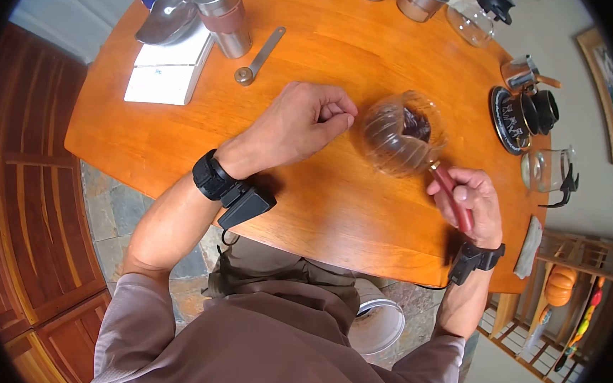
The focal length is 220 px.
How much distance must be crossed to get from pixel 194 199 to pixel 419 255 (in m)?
0.308

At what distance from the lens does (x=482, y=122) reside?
11.23 inches

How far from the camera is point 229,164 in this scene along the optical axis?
0.204 m

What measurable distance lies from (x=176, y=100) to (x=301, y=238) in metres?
0.254

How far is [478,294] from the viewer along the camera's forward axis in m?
0.234

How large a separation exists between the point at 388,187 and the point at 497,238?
180mm

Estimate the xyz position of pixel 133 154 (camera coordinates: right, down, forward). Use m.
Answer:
(-0.268, -0.056, 0.259)

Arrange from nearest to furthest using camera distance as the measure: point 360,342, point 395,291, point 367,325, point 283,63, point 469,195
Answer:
1. point 469,195
2. point 283,63
3. point 360,342
4. point 367,325
5. point 395,291

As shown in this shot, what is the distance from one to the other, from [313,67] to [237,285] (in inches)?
15.60

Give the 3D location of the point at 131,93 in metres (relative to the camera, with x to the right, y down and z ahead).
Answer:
(-0.270, -0.150, 0.231)

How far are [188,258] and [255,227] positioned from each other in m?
0.950

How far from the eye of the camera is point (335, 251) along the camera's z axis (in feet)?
0.918

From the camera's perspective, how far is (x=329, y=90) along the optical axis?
20.9cm

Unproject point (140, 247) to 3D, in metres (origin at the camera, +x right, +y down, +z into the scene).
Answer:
(-0.205, 0.072, 0.208)

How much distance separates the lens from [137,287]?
0.175 metres

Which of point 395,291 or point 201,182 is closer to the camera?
point 201,182

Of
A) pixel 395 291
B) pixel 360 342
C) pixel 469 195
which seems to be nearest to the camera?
pixel 469 195

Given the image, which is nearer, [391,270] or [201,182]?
[201,182]

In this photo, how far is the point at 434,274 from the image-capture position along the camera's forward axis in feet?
0.944

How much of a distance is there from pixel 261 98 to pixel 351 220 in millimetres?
202

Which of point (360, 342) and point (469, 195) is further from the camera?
point (360, 342)

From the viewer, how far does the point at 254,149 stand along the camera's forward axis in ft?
0.672

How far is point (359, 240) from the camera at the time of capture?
0.281 m
